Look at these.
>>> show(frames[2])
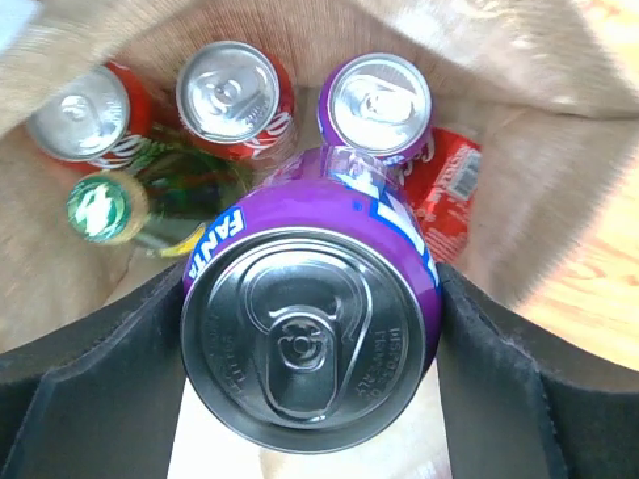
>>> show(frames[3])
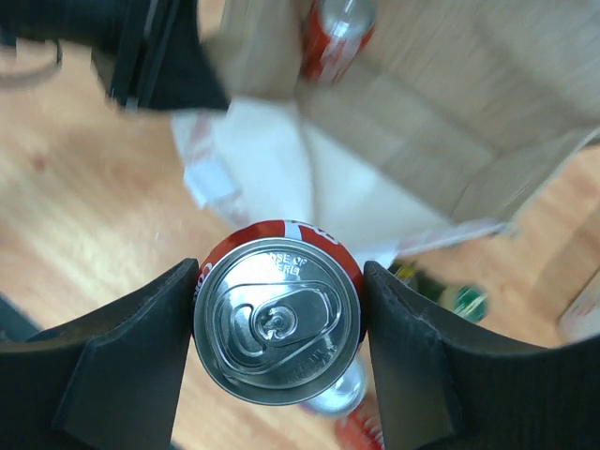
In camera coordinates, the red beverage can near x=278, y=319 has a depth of 11.5 centimeters.
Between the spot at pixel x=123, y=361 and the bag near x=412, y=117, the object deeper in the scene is the bag near x=412, y=117.
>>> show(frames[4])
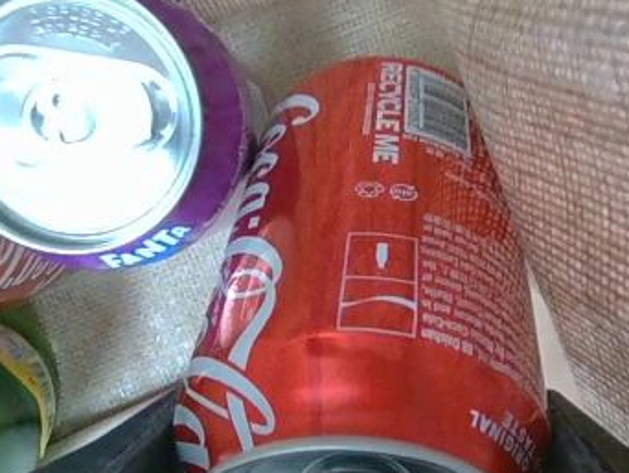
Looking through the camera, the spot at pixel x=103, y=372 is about 26.6 centimeters away.
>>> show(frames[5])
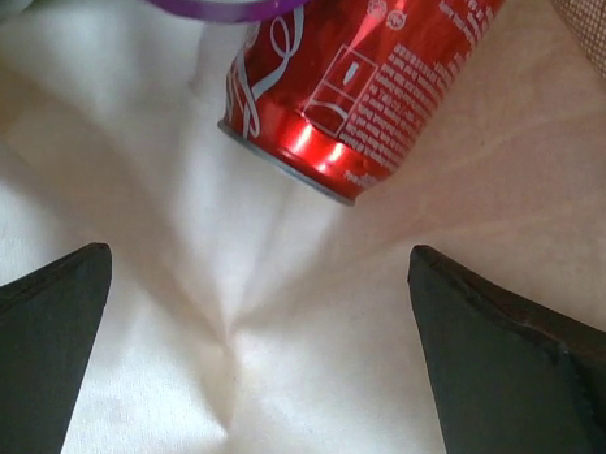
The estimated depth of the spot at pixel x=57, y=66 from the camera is 16.2 centimeters.
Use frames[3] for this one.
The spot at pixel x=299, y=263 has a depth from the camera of 11.6 centimeters.
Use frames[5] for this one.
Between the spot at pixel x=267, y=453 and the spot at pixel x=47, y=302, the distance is 8.8 centimeters.
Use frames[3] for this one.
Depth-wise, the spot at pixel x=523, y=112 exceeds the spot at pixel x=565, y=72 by 6.2 centimeters.
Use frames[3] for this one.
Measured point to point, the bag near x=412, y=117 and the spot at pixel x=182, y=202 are 29.3 centimeters apart.
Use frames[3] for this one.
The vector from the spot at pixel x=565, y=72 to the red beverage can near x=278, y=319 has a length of 29.8 centimeters.
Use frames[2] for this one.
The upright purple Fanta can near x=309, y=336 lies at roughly 11.1 centimeters from the camera.
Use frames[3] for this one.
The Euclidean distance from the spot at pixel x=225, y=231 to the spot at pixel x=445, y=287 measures 23.6 centimeters.
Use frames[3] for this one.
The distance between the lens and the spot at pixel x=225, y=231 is 40.3 centimeters.
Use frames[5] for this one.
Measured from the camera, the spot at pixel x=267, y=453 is 16.3 centimeters away.
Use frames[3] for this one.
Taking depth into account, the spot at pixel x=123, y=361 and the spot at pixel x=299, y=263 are 5.6 centimeters apart.
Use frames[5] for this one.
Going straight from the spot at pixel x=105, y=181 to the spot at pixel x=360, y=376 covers 10.4 centimeters.
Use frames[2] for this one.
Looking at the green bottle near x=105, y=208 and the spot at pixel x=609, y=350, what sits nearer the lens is the green bottle near x=105, y=208.
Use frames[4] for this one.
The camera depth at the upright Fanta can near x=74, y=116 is 15.2 centimeters.
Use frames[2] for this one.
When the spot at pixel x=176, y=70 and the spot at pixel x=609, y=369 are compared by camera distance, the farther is the spot at pixel x=176, y=70.
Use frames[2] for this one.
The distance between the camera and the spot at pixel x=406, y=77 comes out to 26.4 centimeters.
